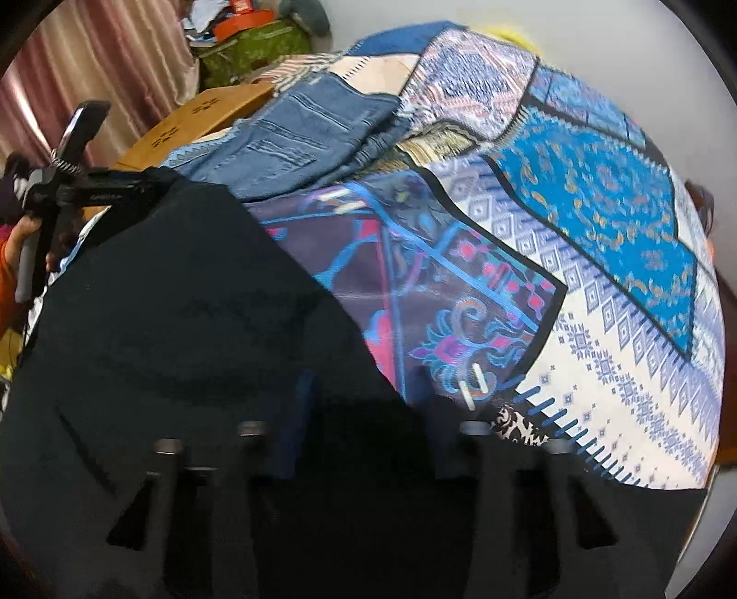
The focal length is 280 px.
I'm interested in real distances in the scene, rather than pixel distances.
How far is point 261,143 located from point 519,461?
391 millimetres

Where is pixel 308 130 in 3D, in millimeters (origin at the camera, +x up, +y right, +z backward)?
(219, -64, -299)

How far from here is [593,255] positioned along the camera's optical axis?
5.91 inches

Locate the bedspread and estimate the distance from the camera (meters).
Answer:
(599, 276), 0.142 meters

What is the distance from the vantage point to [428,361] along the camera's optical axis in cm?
13.3

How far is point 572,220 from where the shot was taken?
0.537 feet

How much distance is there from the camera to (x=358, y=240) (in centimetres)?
15.6

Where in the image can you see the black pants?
[184,322]

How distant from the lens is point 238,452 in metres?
0.067

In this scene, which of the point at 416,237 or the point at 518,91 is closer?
the point at 416,237

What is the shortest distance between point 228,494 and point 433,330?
0.379ft

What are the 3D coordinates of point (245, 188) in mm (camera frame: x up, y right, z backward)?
(122, -118, -258)

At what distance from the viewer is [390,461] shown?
3.71 inches

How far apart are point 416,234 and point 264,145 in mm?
268

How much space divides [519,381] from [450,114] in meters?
0.316

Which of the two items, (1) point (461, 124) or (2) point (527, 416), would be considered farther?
(1) point (461, 124)

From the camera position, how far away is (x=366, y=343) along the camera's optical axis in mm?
135

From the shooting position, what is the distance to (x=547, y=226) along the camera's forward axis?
0.158m

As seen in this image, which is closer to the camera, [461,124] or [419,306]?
[419,306]
